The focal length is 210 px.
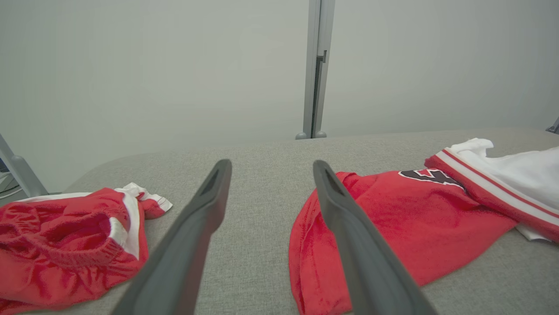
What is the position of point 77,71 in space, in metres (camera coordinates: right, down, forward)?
(-0.552, -0.223, 0.561)

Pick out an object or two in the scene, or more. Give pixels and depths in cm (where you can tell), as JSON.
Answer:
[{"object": "red garment", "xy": [66, 245]}, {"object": "jersey", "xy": [393, 214], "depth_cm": 22.4}]

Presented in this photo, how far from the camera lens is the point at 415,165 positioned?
34.1cm

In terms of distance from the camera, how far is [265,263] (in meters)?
0.212

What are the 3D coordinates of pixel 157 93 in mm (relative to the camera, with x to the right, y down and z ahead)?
(-354, -173, 620)

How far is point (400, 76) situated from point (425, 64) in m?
0.082

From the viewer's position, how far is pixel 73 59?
54.6 cm

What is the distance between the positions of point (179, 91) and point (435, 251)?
0.671 m

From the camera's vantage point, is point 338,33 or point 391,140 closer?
point 391,140

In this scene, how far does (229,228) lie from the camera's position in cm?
24.9

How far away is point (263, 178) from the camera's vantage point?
1.076 feet

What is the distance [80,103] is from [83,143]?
0.142m

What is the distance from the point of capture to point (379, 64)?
64.2 centimetres

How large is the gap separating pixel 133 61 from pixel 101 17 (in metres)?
0.117

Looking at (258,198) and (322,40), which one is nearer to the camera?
(258,198)

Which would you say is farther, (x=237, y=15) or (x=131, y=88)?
(x=131, y=88)

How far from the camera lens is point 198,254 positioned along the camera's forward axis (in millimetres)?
65

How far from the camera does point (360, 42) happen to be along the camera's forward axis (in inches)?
23.89
